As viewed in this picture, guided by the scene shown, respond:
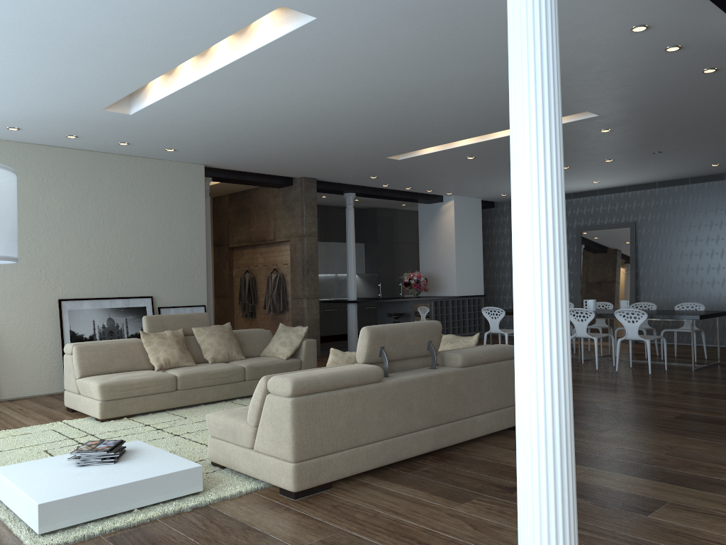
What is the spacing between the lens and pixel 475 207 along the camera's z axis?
1335 centimetres

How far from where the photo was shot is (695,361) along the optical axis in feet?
29.5

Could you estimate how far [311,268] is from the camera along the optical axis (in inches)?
405

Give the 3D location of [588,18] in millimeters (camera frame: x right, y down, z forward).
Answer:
(1533, -1721, 4269)

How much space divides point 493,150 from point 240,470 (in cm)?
596

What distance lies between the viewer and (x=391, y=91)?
18.9 feet

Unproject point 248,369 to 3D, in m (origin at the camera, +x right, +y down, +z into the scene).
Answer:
(-1.25, 1.05, 6.84)

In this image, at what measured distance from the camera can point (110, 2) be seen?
3.86m

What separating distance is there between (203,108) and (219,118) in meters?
0.41

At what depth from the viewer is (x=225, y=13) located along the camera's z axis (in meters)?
4.06

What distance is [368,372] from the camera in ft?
13.2

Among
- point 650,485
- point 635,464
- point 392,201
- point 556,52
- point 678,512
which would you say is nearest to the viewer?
point 556,52

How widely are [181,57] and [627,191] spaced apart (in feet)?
32.5

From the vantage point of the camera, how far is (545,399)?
194 centimetres

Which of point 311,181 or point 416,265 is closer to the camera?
point 311,181

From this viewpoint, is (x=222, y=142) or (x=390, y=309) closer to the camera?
(x=222, y=142)

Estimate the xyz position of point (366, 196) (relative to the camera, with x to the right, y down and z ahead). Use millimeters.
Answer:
(74, -1447, 11935)

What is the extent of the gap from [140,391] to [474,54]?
427cm

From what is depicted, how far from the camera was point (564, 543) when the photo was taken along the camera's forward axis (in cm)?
193

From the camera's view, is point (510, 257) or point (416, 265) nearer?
point (510, 257)

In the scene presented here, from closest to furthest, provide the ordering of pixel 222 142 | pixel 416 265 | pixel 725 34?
1. pixel 725 34
2. pixel 222 142
3. pixel 416 265

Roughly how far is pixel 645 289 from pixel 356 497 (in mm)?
9836

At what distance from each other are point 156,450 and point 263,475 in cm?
79
